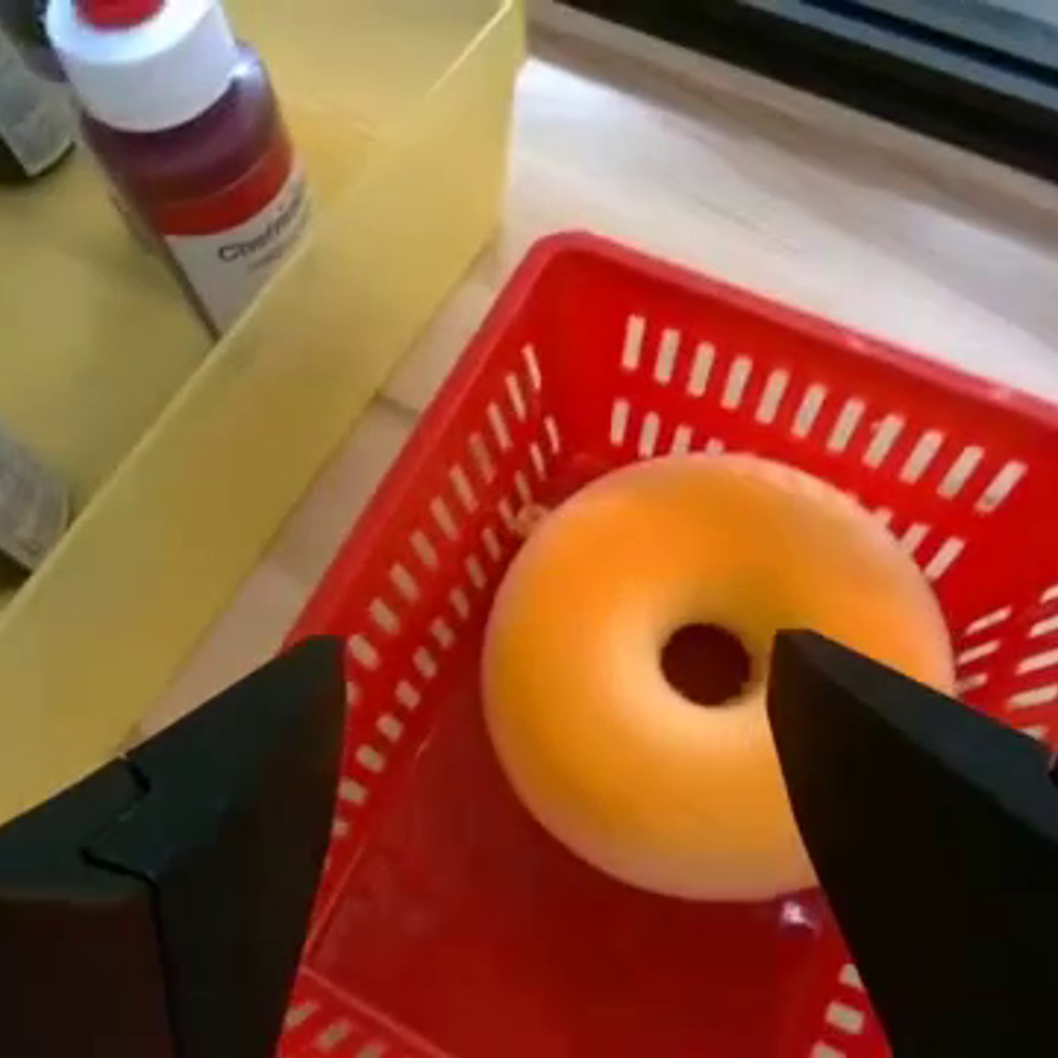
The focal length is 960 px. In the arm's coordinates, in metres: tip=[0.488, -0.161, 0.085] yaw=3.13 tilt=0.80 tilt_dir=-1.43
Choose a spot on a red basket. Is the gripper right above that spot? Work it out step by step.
Red basket: at (1024, 633)
Going straight down, the gripper lands at: (609, 773)
Offset right in the image ≈ 0.073 m
Offset up in the image ≈ 0.023 m
Image right, in the arm's axes = (cos(yaw), sin(yaw)) = (cos(3.13), sin(3.13)) = (-1.000, 0.012)
Image up, in the arm's axes = (-sin(yaw), cos(yaw)) = (-0.012, -1.000)
Move = offset right * image right + offset up * image up = 0.073 * (-1.000, 0.012) + 0.023 * (-0.012, -1.000) = (-0.073, -0.022) m
New position = tip + move = (0.488, -0.161) + (-0.073, -0.022) = (0.415, -0.183) m
Length of the move = sqrt((-0.073)^2 + (-0.022)^2) = 0.076 m
Lined up (within 0.02 m)? 0.076 >= 0.02, so no
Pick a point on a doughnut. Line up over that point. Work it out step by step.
Doughnut: at (718, 703)
Going straight down, the gripper lands at: (609, 773)
Offset right in the image ≈ 0.021 m
Offset up in the image ≈ 0.015 m
Image right, in the arm's axes = (cos(yaw), sin(yaw)) = (cos(3.13), sin(3.13)) = (-1.000, 0.012)
Image up, in the arm's axes = (-sin(yaw), cos(yaw)) = (-0.012, -1.000)
Move = offset right * image right + offset up * image up = 0.021 * (-1.000, 0.012) + 0.015 * (-0.012, -1.000) = (-0.021, -0.015) m
New position = tip + move = (0.488, -0.161) + (-0.021, -0.015) = (0.467, -0.176) m
Length of the move = sqrt((-0.021)^2 + (-0.015)^2) = 0.026 m
Lined up already (within 0.02 m)? 0.026 >= 0.02, so no
